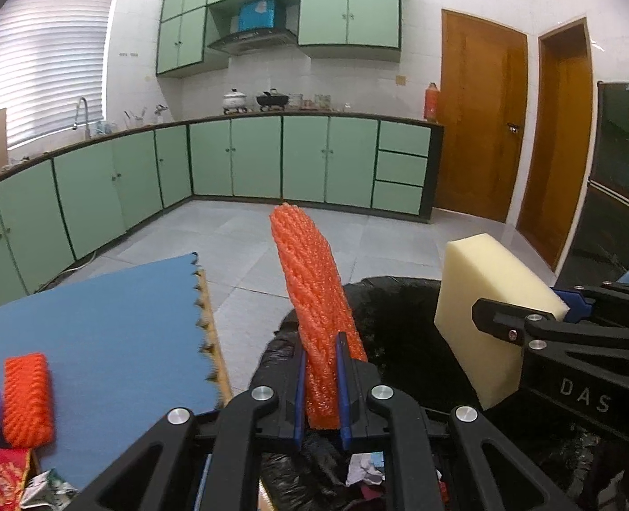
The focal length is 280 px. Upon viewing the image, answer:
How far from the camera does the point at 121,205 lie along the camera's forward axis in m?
1.583

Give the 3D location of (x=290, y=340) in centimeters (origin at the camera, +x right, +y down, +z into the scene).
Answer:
(-2.1, 7.5, 23.3)

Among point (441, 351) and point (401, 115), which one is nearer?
point (441, 351)

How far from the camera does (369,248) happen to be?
1.596m

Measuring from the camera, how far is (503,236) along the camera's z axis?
1.920 m

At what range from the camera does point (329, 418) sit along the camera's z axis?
9.7cm

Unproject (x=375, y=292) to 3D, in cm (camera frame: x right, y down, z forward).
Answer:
(7.1, 4.3, 31.0)

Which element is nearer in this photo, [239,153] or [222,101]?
[239,153]

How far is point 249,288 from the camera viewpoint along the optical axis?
1211 millimetres

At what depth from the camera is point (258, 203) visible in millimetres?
2275

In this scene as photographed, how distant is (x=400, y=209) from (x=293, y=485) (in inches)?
80.40

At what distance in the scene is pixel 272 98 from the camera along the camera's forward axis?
199.6 centimetres

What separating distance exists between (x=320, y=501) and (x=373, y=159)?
199.2cm

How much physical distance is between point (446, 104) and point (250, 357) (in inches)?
96.25

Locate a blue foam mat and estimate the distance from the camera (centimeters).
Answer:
(111, 323), 26.6 centimeters

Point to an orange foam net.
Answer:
(316, 305)

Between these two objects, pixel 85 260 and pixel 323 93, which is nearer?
pixel 85 260

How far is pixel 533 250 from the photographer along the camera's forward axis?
67.82 inches

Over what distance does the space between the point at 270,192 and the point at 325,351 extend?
2213mm
